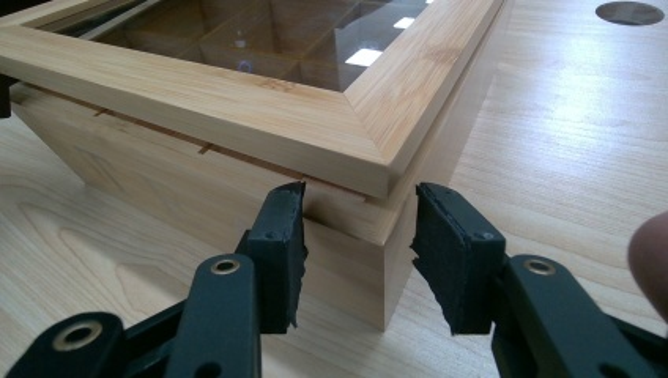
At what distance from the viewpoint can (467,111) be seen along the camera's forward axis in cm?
17.9

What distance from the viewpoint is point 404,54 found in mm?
119

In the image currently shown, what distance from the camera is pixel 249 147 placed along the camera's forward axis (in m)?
0.095

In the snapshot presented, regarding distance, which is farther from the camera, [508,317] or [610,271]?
[610,271]

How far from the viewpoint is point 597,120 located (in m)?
0.222

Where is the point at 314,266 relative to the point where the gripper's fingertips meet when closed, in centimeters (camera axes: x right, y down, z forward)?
(-1.6, 2.3, 1.6)

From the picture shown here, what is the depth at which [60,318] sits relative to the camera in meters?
0.177

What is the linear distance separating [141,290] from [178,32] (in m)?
0.175

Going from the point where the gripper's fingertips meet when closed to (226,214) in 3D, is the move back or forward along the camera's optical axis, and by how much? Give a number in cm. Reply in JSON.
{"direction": "forward", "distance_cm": 3.4}

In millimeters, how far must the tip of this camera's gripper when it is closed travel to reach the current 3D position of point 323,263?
24

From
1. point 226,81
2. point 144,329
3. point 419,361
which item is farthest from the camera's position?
point 419,361

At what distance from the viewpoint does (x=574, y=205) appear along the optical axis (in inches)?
7.20

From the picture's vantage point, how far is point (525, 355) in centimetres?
6.3

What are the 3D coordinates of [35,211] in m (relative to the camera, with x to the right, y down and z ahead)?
(-0.202, 0.016, 0.231)

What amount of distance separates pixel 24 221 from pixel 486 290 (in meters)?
0.283

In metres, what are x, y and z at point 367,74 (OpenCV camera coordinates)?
(0.011, -0.035, 0.106)

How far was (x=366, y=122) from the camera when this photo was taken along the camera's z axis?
0.088 metres

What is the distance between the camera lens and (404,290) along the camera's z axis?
0.164m

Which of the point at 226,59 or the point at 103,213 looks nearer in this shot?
the point at 226,59

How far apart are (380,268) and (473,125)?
171mm

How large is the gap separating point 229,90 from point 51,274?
0.583 feet

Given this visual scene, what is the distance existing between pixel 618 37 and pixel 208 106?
341 millimetres

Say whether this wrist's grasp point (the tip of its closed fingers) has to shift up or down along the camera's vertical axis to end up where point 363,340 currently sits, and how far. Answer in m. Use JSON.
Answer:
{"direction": "down", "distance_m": 0.061}

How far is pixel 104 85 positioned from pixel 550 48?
0.317 meters

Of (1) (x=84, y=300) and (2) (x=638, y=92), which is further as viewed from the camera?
(2) (x=638, y=92)

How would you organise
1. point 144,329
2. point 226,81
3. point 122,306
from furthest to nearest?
point 122,306 → point 226,81 → point 144,329

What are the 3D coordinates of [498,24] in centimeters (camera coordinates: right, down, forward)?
(9.4, -9.3, 19.3)
